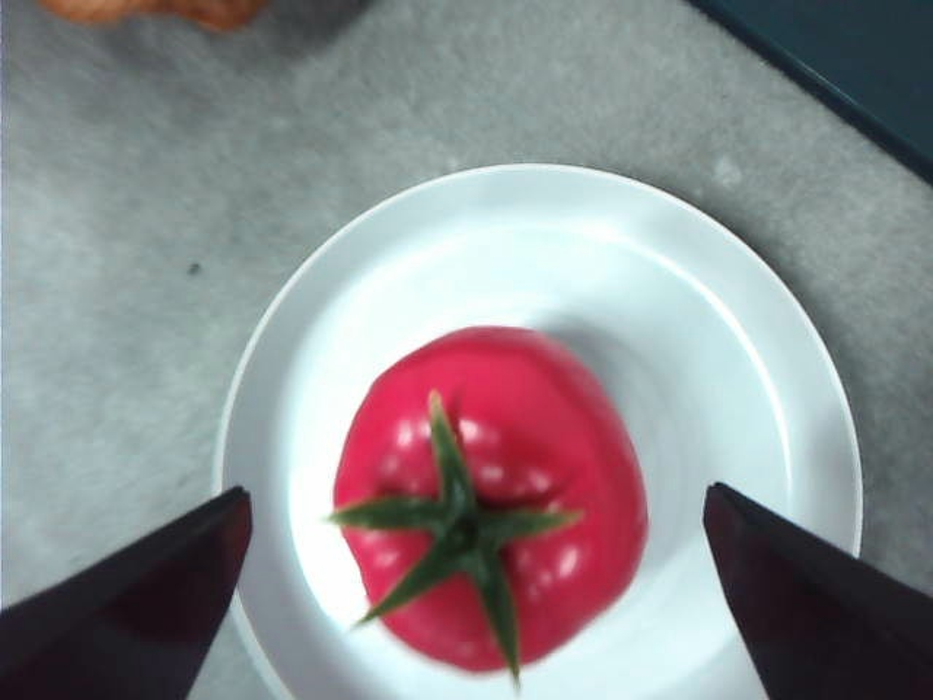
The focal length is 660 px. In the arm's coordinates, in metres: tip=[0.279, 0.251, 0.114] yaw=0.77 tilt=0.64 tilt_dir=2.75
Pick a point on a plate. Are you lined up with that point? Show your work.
Plate: at (713, 336)
Where the gripper would land if lowered straight down: (503, 504)
Offset right in the picture ≈ 0.049 m
Offset up in the picture ≈ 0.049 m
Picture right, in the arm's axes = (cos(yaw), sin(yaw)) = (cos(0.77), sin(0.77)) = (0.718, 0.696)
Picture up, in the arm's axes = (-sin(yaw), cos(yaw)) = (-0.696, 0.718)
Move = offset right × picture right + offset up × picture up = 0.049 × (0.718, 0.696) + 0.049 × (-0.696, 0.718) = (0.001, 0.069) m
New position = tip + move = (0.279, 0.251) + (0.001, 0.069) = (0.280, 0.320) m
Distance to move = √(0.001² + 0.069²) = 0.069 m
Lined up (within 0.02 m)? 0.069 ≥ 0.02, so no
